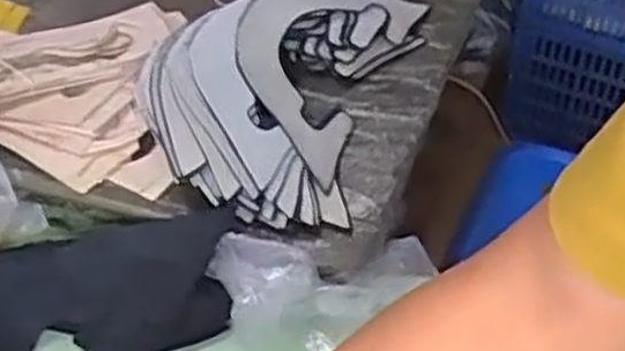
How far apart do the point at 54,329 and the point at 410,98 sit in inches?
12.66

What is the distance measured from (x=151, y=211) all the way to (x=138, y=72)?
13.4 centimetres

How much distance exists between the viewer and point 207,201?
59.4 centimetres

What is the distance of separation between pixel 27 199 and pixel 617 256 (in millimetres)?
476

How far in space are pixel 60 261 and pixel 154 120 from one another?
0.121m

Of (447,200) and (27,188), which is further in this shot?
(447,200)

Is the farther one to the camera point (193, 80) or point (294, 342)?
point (193, 80)

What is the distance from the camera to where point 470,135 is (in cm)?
160.7

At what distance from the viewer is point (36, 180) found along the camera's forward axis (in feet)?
2.072

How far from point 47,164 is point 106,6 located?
0.271 meters

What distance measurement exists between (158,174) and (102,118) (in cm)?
6.7

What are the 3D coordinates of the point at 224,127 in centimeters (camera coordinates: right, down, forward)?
(-6.1, -3.3, 61.4)

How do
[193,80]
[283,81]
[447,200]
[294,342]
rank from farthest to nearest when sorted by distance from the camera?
[447,200] → [283,81] → [193,80] → [294,342]

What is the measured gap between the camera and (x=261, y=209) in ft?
1.935

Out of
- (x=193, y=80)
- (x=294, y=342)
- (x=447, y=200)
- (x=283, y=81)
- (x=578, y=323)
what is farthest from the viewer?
(x=447, y=200)

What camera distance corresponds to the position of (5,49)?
28.08 inches

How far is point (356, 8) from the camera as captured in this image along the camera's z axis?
0.749 m

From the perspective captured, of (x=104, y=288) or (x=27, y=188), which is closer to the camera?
(x=104, y=288)

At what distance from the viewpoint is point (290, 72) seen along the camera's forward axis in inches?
28.10

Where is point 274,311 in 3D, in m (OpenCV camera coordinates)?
(-0.024, 0.087, 0.560)

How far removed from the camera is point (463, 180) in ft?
5.307

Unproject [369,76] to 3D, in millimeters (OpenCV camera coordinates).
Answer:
(47, -81, 723)

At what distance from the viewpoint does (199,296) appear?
589mm
